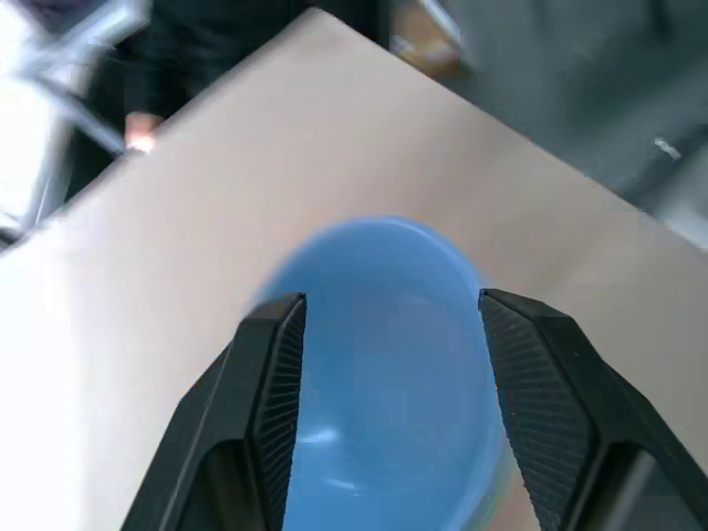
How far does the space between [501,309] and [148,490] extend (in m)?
0.070

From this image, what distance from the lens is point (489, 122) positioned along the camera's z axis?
10.46 inches

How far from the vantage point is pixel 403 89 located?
1.072ft

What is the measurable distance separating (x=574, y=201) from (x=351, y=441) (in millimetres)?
156

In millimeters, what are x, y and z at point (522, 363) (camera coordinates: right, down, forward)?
(31, 17, 79)

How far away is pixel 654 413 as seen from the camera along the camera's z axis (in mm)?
62

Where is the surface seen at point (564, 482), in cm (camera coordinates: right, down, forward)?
(3.1, 3.2, 6.4)

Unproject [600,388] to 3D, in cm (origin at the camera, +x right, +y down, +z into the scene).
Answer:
(3.6, 1.8, 6.3)

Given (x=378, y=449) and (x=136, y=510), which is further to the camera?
(x=378, y=449)

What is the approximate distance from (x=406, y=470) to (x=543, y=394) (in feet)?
0.383

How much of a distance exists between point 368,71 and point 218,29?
606 millimetres

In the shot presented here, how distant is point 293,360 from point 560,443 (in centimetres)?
4.6

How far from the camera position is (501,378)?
0.299 ft

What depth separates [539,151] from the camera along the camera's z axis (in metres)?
0.238

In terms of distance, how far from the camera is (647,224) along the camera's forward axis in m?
0.196

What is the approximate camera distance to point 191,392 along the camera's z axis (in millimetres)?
68

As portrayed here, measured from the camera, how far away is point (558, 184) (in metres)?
0.223

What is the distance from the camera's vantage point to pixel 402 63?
34.0 centimetres

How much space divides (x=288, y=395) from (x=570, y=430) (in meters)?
0.044

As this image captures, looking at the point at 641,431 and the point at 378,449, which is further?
the point at 378,449
